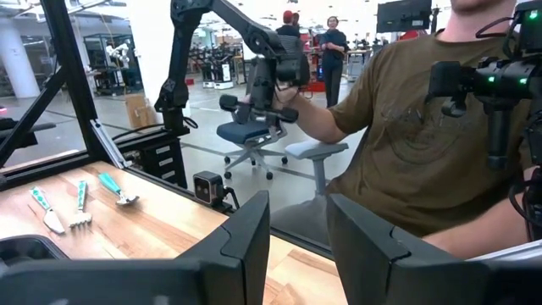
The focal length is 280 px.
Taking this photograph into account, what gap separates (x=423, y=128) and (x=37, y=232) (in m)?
0.68

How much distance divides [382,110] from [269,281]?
43.3 centimetres

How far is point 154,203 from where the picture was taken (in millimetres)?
486

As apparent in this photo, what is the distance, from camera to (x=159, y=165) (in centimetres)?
85.2

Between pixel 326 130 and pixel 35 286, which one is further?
pixel 326 130

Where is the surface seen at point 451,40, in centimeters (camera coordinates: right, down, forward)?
(32.6, -21.0, 49.5)

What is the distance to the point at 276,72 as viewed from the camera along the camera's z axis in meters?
0.53

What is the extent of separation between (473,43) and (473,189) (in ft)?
0.83

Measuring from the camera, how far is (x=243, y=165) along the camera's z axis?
246.6cm

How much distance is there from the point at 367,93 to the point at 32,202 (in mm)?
725

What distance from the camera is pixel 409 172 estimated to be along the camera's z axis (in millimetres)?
535

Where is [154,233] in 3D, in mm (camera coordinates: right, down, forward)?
(-176, 116, 404)

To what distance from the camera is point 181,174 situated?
919 millimetres

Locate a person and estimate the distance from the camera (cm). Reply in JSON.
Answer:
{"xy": [415, 136], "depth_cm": 52.6}

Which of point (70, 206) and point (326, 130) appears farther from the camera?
point (326, 130)

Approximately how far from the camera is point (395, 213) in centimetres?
55.2

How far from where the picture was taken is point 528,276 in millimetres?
35

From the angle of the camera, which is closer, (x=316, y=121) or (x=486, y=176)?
(x=486, y=176)
